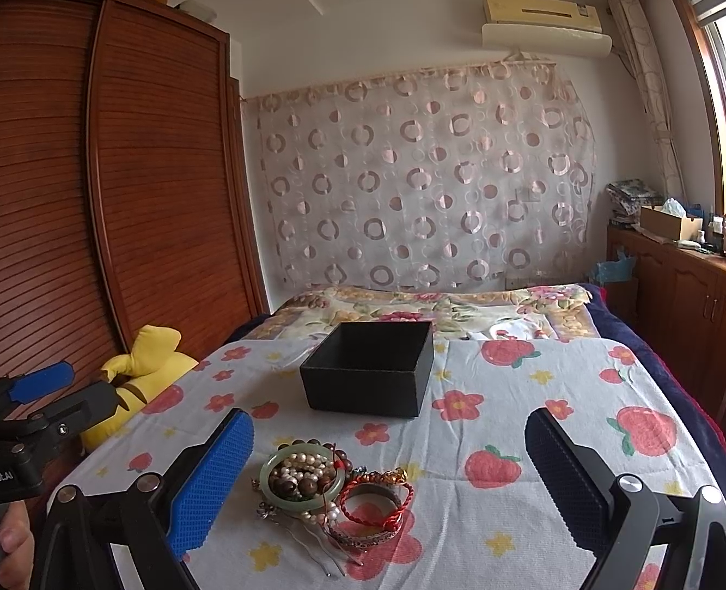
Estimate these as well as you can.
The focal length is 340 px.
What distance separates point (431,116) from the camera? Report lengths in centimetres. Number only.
167.5
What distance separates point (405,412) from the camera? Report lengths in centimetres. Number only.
30.5
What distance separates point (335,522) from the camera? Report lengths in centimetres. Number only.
19.3
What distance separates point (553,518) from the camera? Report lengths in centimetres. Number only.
16.1
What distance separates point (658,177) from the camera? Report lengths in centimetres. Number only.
119.9
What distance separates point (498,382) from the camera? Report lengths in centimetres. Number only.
33.4
